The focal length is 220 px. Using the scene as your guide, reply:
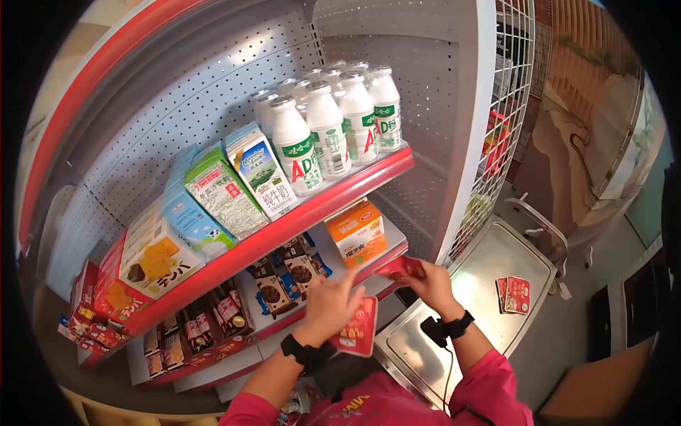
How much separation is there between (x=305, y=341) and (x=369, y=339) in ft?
0.384

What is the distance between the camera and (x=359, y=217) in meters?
0.497

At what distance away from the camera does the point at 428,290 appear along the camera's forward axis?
0.351 metres

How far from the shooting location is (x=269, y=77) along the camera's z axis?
0.397 metres

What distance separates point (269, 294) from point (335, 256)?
0.212 metres

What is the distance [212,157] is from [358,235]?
0.355 meters

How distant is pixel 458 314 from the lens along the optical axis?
1.061 ft

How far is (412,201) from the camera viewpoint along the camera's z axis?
2.220 ft

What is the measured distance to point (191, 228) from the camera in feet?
0.756

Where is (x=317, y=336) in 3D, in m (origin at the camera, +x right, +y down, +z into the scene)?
(-0.046, 0.178, 0.295)

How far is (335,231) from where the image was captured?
0.484 metres

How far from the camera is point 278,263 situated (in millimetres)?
612

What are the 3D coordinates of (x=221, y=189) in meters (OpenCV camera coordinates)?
(-0.149, -0.034, 0.227)

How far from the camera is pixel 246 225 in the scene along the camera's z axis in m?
0.278

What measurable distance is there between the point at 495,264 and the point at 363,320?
2.001 feet

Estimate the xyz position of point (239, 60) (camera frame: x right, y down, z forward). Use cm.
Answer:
(-22.9, -33.7, 32.9)
